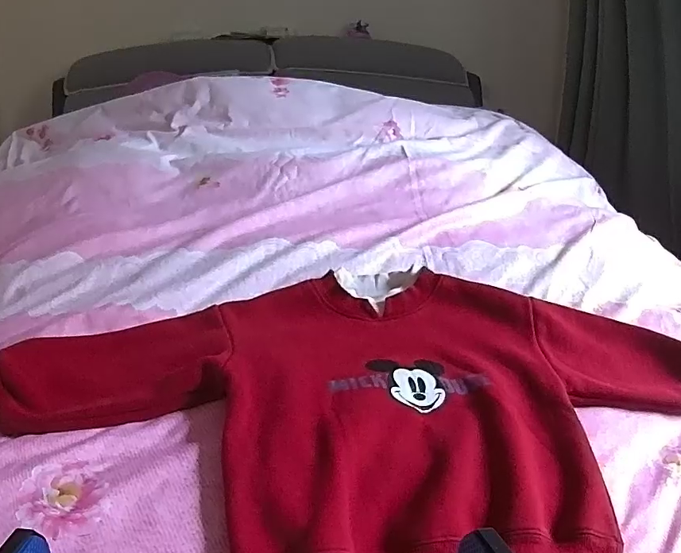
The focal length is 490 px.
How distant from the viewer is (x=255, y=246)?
25.33 inches

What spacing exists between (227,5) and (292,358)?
211.8 cm

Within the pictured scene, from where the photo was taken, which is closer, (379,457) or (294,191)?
(379,457)

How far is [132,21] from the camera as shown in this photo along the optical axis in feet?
6.410

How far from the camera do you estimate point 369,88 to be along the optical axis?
2.011m

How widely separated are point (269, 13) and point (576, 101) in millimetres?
1561

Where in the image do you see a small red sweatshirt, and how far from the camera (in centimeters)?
[387,442], 39.9 centimeters

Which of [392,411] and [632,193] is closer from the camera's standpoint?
[392,411]

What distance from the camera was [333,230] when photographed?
692 mm

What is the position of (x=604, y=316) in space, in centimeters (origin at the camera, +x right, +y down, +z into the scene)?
(36.7, 3.4, 60.9)

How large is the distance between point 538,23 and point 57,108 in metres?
2.398

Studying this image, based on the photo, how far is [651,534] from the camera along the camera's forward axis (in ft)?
1.116

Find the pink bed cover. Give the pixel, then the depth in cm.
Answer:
[180,236], 67.4 cm

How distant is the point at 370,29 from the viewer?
86.02 inches

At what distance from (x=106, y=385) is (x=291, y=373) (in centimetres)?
18.2

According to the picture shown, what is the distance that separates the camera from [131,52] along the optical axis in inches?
73.27

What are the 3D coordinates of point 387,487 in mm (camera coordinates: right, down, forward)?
(41, 164, 361)

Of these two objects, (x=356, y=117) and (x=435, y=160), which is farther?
(x=356, y=117)

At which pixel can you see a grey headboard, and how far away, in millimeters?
[268, 65], 1982 millimeters

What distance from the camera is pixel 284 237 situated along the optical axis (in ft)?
2.192
